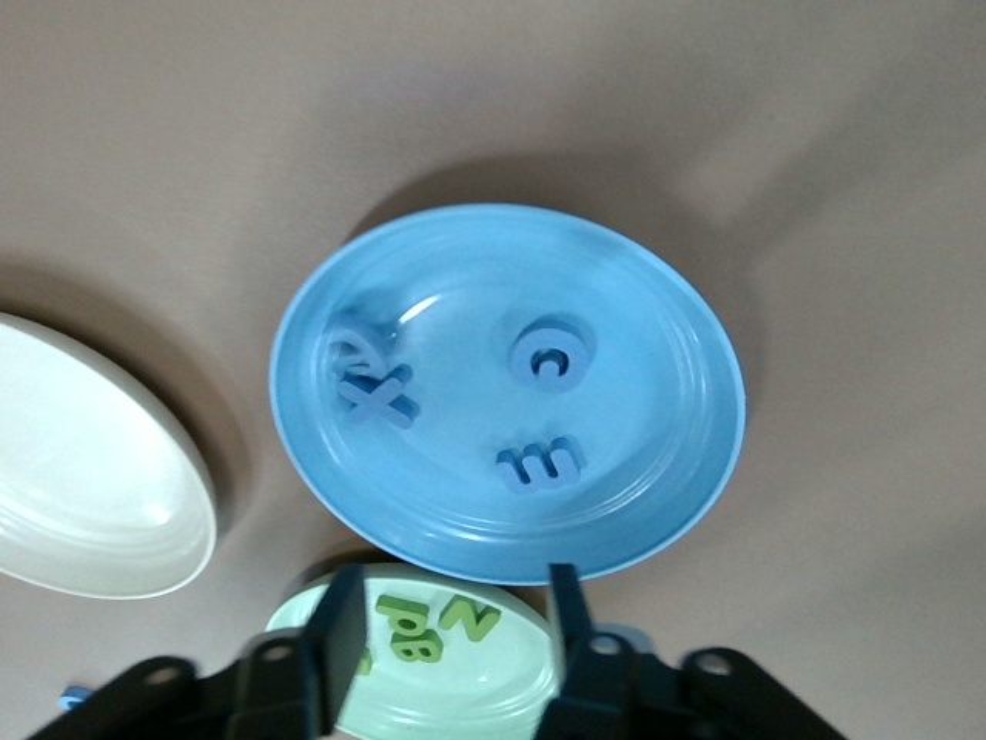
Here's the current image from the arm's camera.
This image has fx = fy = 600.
| the green plate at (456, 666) distance (gripper tips) | 0.26 m. |
| the green letter at (459, 609) distance (gripper tips) | 0.19 m. |
